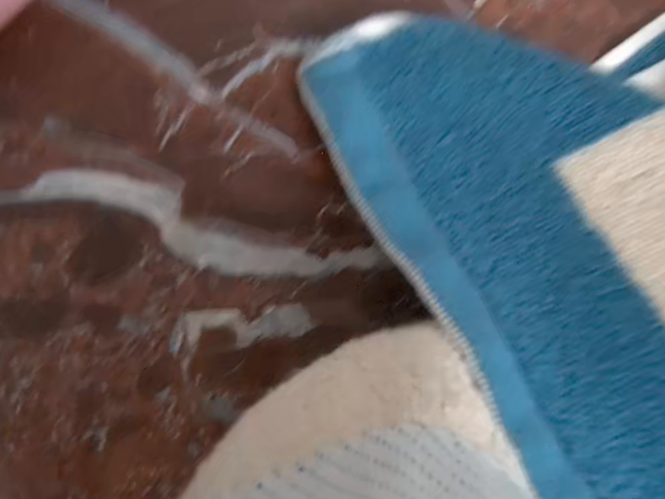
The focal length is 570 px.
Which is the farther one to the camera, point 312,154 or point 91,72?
point 312,154

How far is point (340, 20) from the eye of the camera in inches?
6.30

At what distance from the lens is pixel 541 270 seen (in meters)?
0.131

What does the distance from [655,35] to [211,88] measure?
16.1 cm

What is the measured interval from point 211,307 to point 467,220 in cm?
6.7

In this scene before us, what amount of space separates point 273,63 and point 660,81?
0.134m

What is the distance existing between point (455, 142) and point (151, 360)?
9.1 cm

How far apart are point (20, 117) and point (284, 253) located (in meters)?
0.068

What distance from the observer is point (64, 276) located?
0.131 metres

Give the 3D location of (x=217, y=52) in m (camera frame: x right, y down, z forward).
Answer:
(-0.029, -0.047, 0.147)

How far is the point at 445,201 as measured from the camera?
0.457 feet

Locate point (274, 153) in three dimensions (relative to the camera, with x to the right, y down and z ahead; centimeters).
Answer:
(-1.5, -2.4, 15.2)

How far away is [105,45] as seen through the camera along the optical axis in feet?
0.448

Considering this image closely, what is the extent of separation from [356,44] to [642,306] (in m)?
0.094

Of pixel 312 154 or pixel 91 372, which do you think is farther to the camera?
pixel 312 154

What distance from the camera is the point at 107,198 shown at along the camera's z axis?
0.444 ft

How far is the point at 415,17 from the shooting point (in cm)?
16.9

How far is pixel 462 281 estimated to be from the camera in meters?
0.129

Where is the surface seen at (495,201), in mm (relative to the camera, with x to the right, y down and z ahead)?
(40, -11, 139)

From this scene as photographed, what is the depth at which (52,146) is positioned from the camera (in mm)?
131
